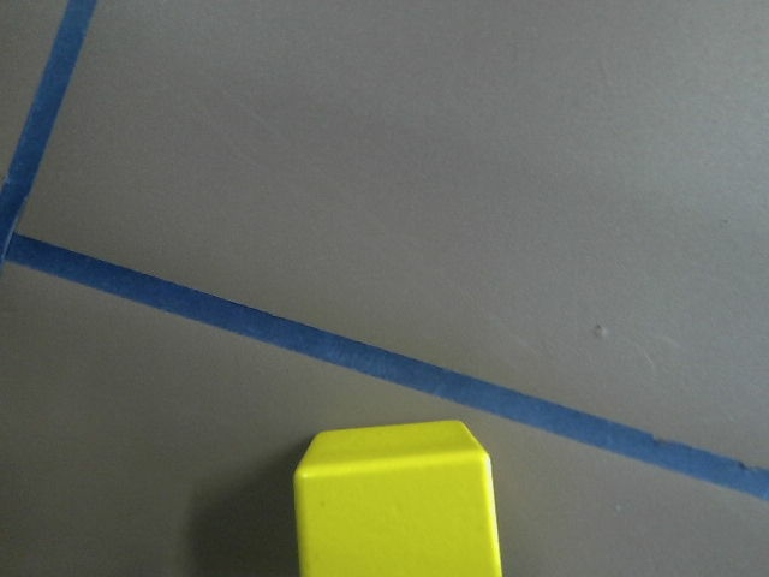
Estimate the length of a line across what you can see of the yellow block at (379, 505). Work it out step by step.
Actual size ~ 4.8 cm
Opposite edges: (297, 512), (492, 497)
Size in pixels = sqrt((492 - 297)**2 + (512 - 497)**2) = 196 px
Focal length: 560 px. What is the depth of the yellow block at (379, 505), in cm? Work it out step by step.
Distance = focal length * actual size / size in pixels = 560 * 4.8 / 196 = 13.7 cm
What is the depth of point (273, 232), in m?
0.19
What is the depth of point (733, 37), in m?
0.20
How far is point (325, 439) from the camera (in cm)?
17.4
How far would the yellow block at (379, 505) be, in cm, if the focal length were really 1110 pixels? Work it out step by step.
Distance = focal length * actual size / size in pixels = 1110 * 4.8 / 196 = 27.2 cm
